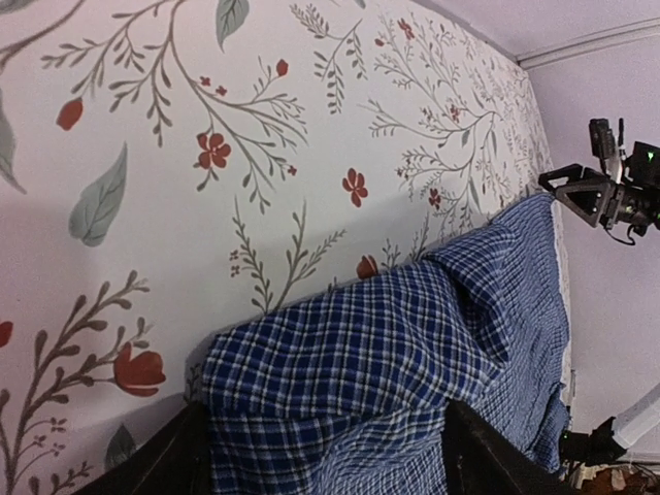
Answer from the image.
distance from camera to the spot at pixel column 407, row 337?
The camera is 11.4 centimetres from the spot at pixel column 407, row 337.

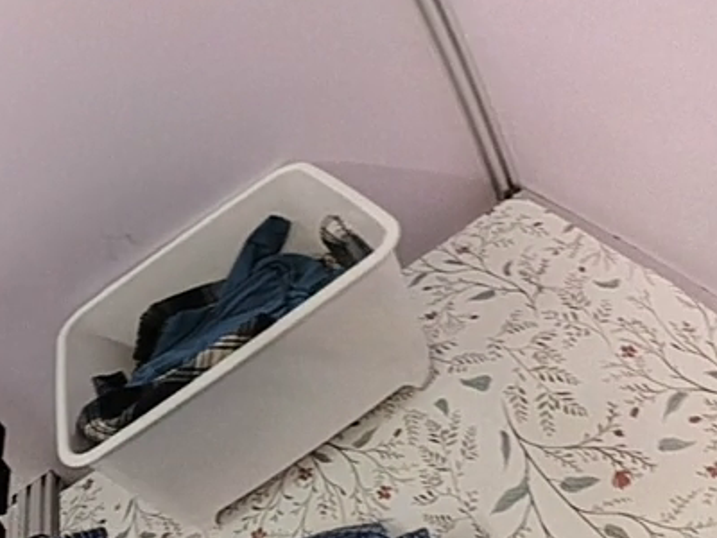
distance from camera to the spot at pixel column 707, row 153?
The camera is 43.9 centimetres from the spot at pixel column 707, row 153.

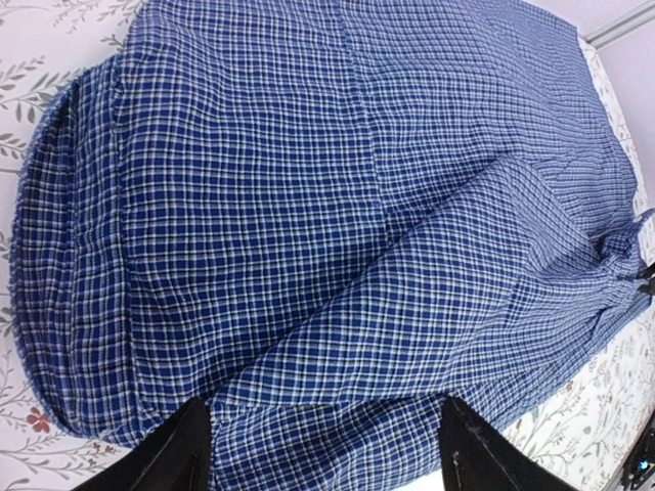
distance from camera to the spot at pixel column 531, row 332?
The camera is 22.6 centimetres from the spot at pixel column 531, row 332.

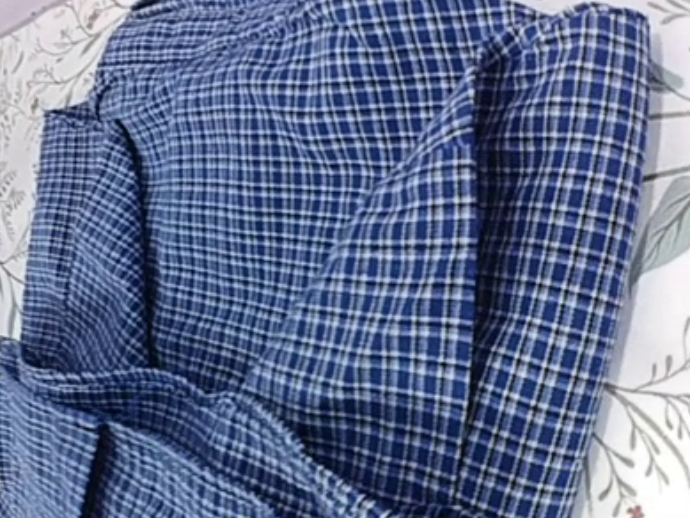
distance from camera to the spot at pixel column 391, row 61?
The camera is 17.4 centimetres from the spot at pixel column 391, row 61.

